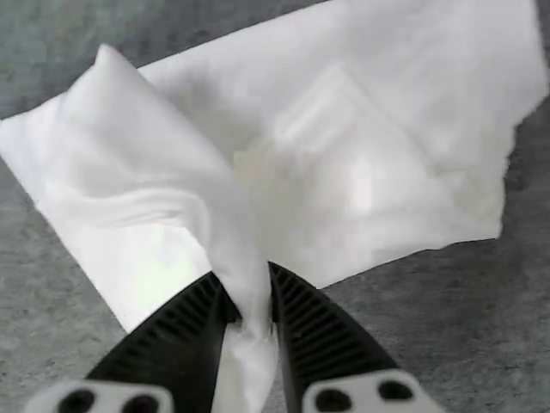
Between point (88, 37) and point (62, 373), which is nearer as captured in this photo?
point (88, 37)

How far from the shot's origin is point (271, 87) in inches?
6.08

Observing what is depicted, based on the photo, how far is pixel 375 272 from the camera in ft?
0.69

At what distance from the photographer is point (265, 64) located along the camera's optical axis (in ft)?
0.49

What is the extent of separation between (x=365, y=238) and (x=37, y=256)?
16.8cm

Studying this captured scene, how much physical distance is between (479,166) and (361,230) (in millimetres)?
56

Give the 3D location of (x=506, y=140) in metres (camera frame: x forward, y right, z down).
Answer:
(0.171, 0.104, -0.027)

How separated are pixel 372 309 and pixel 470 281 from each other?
0.06 meters

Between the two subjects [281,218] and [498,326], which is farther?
[498,326]

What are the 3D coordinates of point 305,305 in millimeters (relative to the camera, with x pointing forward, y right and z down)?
(103, 10, 27)

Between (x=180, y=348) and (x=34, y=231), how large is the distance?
0.485 ft

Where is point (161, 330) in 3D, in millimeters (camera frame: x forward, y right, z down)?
(93, -25, 30)

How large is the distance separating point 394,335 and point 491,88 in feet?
0.48

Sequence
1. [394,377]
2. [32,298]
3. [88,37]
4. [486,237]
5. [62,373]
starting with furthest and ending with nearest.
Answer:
[62,373] > [32,298] > [486,237] > [88,37] > [394,377]

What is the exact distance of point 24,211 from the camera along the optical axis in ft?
0.63

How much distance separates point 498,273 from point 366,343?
16.2cm

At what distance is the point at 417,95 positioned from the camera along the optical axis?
157 mm

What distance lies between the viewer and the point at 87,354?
0.24 m

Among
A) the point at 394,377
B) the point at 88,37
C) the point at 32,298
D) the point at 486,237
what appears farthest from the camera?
the point at 32,298

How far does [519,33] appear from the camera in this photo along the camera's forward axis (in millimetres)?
152

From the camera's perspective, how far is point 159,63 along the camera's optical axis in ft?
0.51

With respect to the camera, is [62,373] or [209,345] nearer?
[209,345]

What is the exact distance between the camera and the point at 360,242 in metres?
0.18
